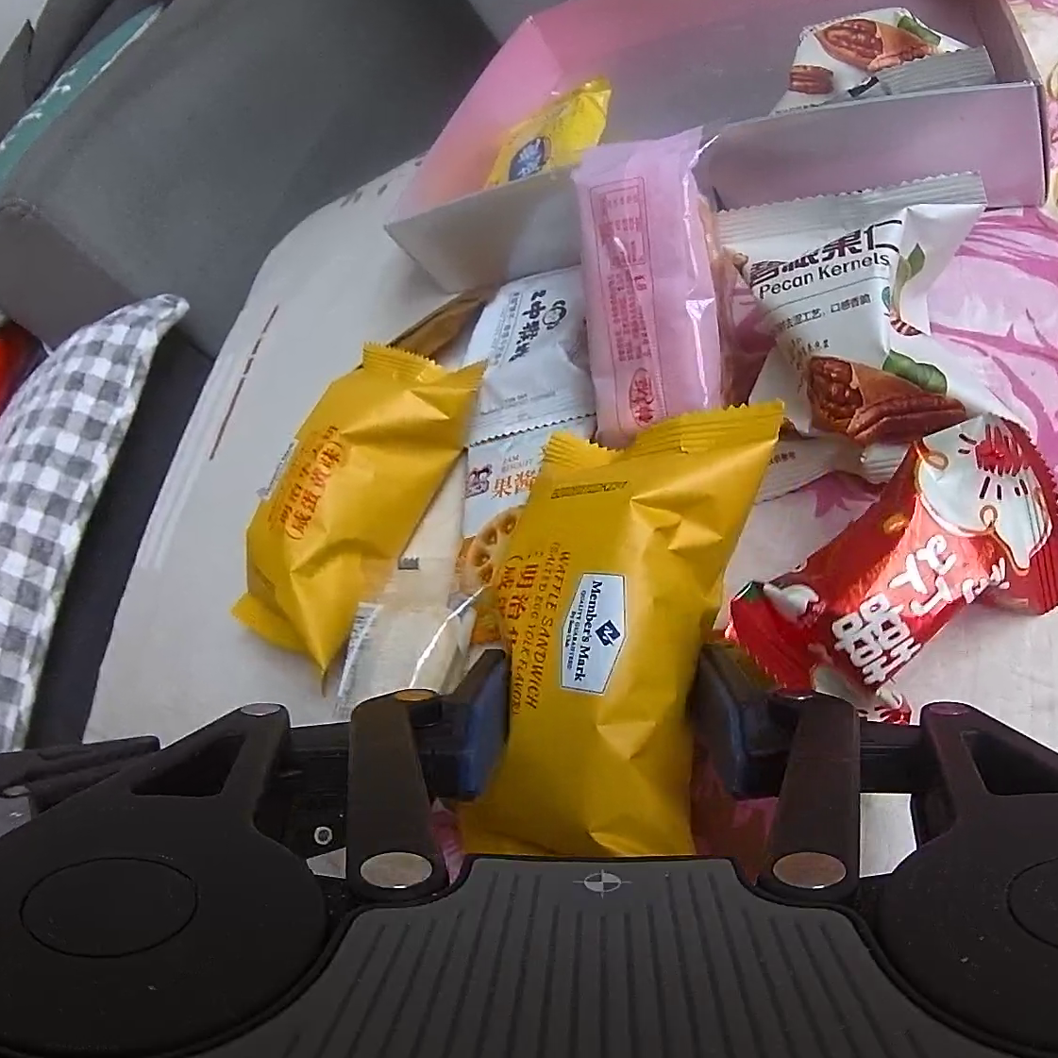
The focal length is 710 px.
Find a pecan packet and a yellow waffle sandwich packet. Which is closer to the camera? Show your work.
Pecan packet: at (868, 56), depth ≈ 17.2 cm
Yellow waffle sandwich packet: at (612, 635), depth ≈ 11.8 cm
Depths: 11.8 < 17.2
Answer: yellow waffle sandwich packet
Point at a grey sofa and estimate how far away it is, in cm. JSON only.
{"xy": [178, 78], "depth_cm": 45.0}
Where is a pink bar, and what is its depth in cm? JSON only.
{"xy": [651, 285], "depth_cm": 17.9}
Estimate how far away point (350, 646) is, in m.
0.202
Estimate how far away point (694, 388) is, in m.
0.178
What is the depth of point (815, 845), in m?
0.061
